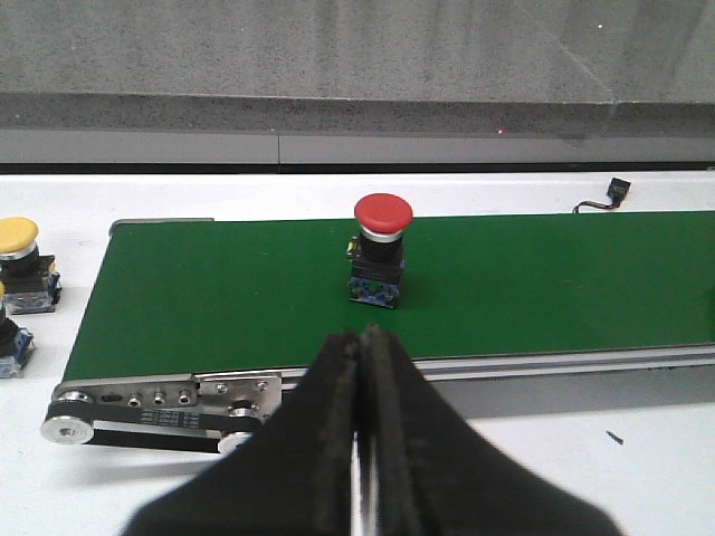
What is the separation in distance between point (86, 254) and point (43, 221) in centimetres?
7.0

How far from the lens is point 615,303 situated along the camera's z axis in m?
0.404

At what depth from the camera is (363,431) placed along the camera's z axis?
0.108 m

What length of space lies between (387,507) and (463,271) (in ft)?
1.175

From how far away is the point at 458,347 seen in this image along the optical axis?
362 millimetres

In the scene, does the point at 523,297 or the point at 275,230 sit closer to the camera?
the point at 523,297

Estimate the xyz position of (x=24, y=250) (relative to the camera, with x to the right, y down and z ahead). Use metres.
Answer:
(-0.249, 0.006, 0.411)

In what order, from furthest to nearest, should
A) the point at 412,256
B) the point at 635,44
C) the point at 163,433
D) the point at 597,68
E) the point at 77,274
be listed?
the point at 635,44, the point at 597,68, the point at 77,274, the point at 412,256, the point at 163,433

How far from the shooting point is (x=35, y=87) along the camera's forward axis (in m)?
0.538

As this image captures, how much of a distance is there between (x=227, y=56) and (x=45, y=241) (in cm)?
28.1

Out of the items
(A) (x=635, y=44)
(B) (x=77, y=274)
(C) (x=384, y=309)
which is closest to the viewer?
(C) (x=384, y=309)

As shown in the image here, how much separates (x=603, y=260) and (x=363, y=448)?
0.386 m

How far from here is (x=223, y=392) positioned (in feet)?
1.114

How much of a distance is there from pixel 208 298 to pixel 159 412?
0.086 m

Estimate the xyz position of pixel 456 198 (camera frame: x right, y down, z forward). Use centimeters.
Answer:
(11.0, -5.1, 61.5)

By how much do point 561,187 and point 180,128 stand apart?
1.425ft

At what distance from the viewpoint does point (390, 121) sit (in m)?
0.595

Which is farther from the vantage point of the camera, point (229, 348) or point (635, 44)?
point (635, 44)

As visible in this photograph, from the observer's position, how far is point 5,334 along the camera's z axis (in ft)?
1.259

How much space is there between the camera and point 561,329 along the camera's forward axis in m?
0.380

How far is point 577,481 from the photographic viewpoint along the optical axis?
0.371 meters

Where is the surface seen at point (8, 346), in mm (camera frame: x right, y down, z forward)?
(-245, 72, 386)

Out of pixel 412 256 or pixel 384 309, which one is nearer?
pixel 384 309
